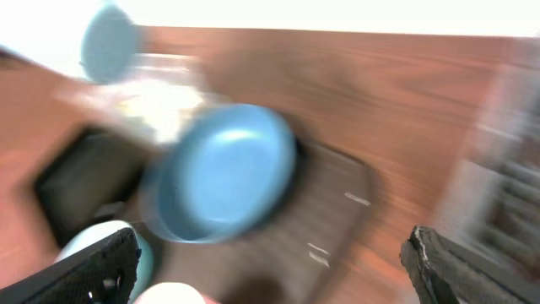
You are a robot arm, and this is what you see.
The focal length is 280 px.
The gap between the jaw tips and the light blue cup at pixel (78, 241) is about 42 cm.
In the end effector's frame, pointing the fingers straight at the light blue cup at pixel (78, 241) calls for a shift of 28 cm left and 21 cm down.
